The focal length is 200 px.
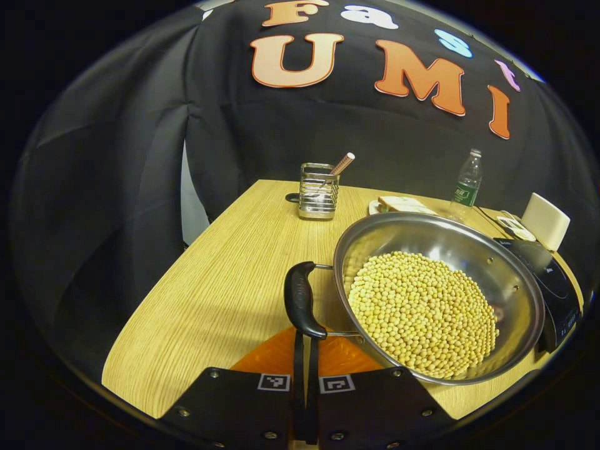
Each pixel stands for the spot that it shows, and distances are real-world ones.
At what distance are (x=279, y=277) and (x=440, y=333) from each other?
20.7 centimetres

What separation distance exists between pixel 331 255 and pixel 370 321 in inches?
5.13

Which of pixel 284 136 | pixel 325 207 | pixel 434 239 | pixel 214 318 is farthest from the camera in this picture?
pixel 284 136

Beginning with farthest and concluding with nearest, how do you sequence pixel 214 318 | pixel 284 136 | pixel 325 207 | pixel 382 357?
pixel 284 136 > pixel 325 207 > pixel 214 318 > pixel 382 357

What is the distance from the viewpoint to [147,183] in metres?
0.451

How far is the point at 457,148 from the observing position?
47.6 centimetres

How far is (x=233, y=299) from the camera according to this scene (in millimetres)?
196

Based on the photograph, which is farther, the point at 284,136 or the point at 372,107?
the point at 284,136

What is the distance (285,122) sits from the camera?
1.819 feet

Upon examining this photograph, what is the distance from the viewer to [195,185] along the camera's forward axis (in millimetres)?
655

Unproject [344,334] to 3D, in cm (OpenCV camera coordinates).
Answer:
(3.0, 8.6, 11.5)

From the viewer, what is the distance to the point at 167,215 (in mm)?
538

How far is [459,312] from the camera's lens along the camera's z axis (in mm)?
156

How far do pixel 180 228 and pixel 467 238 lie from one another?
77.6 cm

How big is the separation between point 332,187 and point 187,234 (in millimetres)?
653

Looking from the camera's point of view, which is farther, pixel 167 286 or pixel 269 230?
pixel 269 230

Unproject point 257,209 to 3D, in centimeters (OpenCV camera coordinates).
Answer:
(-8.7, -3.6, 39.9)

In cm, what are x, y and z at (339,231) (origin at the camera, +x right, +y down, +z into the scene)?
(6.9, 1.3, 34.1)

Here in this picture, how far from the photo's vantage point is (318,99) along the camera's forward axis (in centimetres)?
49.1

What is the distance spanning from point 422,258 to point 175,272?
357 millimetres

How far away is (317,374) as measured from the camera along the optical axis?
2.92 inches

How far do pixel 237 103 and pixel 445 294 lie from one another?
0.778 meters

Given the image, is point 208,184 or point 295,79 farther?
point 208,184
